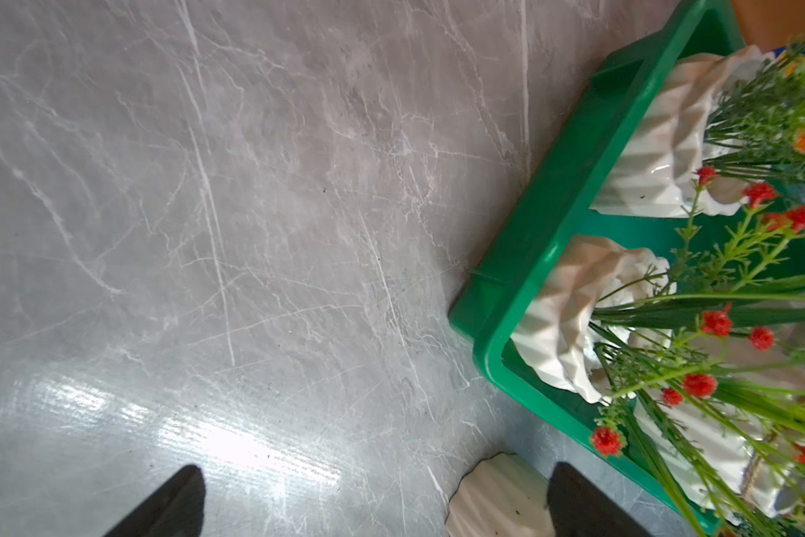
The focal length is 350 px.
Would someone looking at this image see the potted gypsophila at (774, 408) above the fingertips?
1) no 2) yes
2)
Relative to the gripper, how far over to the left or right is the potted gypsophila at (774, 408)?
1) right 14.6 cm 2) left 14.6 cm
1)
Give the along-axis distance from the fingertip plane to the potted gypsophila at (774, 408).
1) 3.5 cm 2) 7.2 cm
1)
